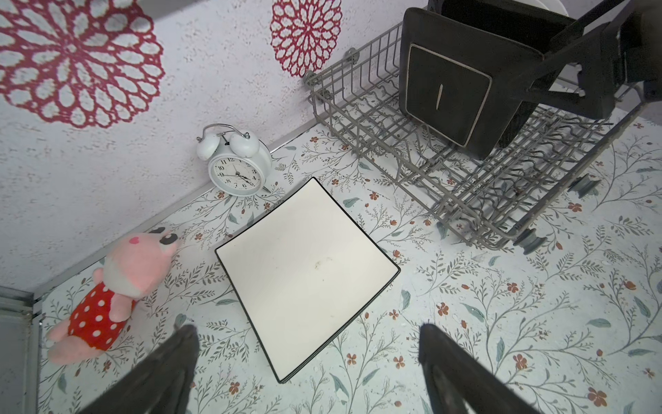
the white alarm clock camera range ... 39cm
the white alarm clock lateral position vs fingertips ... 12cm left
